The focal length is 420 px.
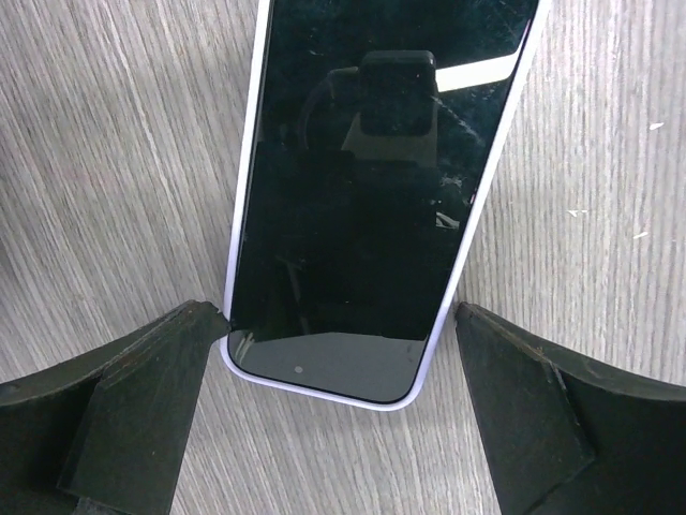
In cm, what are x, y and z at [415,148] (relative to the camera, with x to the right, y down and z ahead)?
(2.1, -3.3, 12.6)

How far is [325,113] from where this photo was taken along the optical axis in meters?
0.12

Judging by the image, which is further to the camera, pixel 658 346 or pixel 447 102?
pixel 658 346

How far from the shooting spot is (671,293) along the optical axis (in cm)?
14.4

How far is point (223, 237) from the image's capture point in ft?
0.49

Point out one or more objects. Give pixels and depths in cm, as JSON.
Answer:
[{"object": "phone", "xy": [364, 193], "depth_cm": 13.2}]

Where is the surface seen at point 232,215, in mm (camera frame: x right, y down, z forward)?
(-39, -16, 147)

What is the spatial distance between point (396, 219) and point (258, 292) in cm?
5.4

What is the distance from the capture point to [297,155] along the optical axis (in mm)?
129

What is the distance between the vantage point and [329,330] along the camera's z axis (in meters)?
0.15

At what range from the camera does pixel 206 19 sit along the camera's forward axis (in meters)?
0.13

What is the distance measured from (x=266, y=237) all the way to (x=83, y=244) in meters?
0.07

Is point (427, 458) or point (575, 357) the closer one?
point (575, 357)

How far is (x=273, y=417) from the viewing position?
0.582 feet

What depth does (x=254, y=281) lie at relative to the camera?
14.6 centimetres

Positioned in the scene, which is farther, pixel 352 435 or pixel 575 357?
pixel 352 435

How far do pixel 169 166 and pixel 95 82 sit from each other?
34 mm

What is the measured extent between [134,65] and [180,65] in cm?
1.5
